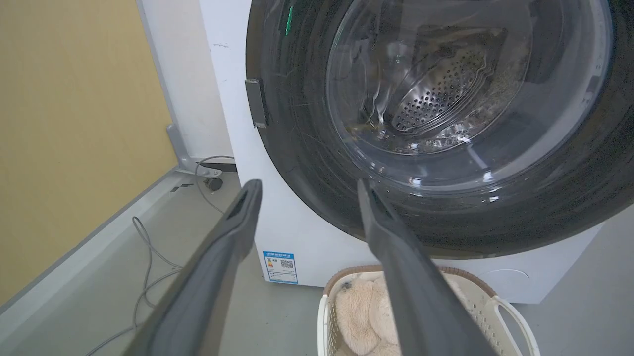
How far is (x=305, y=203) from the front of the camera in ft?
1.310

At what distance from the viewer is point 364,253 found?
0.484 m

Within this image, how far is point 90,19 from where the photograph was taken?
640mm

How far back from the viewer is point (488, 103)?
1.137 ft

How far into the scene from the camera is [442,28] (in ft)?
0.991

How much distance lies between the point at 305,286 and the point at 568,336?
57.9cm

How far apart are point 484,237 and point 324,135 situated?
28.7 cm

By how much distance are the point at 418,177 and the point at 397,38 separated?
0.209 m

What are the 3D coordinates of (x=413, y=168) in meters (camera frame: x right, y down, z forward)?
(0.161, -0.005, 0.397)

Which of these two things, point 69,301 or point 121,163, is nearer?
point 69,301

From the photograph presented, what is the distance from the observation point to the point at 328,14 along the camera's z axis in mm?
282

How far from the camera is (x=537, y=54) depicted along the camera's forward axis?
29.3cm

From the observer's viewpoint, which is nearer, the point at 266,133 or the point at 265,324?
the point at 266,133

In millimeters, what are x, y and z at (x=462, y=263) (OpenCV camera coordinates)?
(281, 174, 456)

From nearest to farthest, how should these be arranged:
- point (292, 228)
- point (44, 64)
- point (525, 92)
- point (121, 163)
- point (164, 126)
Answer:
point (525, 92) → point (292, 228) → point (44, 64) → point (121, 163) → point (164, 126)

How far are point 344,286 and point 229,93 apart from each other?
39.0 centimetres

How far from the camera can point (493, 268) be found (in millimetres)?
460

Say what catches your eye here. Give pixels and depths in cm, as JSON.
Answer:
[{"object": "washing machine door", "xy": [446, 218], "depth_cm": 37.0}]
